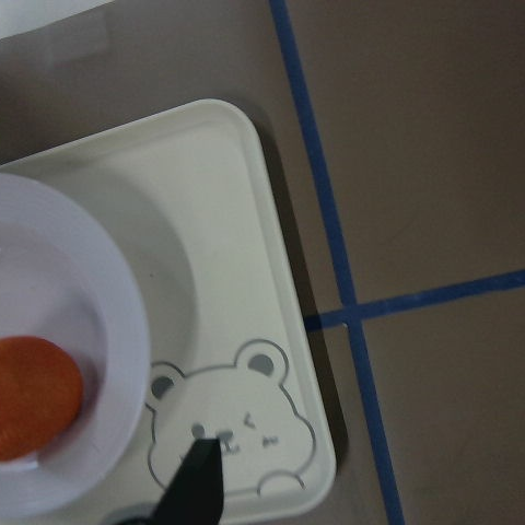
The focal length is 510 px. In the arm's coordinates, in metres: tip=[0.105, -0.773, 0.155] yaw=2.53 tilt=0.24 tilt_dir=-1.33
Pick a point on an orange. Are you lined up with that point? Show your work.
Orange: at (33, 383)
Where the gripper would land: (402, 368)
Error right in the picture ≈ -0.212 m
Error up in the picture ≈ -0.002 m
Picture right, in the arm's axes = (cos(yaw), sin(yaw)) = (cos(2.53), sin(2.53)) = (-0.819, 0.574)
Picture up, in the arm's axes = (-sin(yaw), cos(yaw)) = (-0.574, -0.819)
Move = error right × picture right + error up × picture up = -0.212 × (-0.819, 0.574) + (-0.002) × (-0.574, -0.819) = (0.175, -0.120) m
Target = tip + move = (0.105, -0.773) + (0.175, -0.120) = (0.280, -0.893) m
Distance to move = √(0.175² + (-0.120)²) = 0.212 m
Lined up (within 0.02 m)? 0.212 ≥ 0.02, so no
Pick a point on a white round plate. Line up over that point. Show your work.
White round plate: at (60, 284)
Where the gripper would land: (402, 368)
Error right in the picture ≈ -0.231 m
Error up in the picture ≈ 0.056 m
Picture right, in the arm's axes = (cos(yaw), sin(yaw)) = (cos(2.53), sin(2.53)) = (-0.819, 0.574)
Picture up, in the arm's axes = (-sin(yaw), cos(yaw)) = (-0.574, -0.819)
Move = error right × picture right + error up × picture up = -0.231 × (-0.819, 0.574) + 0.056 × (-0.574, -0.819) = (0.157, -0.178) m
Target = tip + move = (0.105, -0.773) + (0.157, -0.178) = (0.262, -0.951) m
Distance to move = √(0.157² + (-0.178)²) = 0.237 m
Lined up to begin with (within 0.02 m)? 0.237 ≥ 0.02, so no
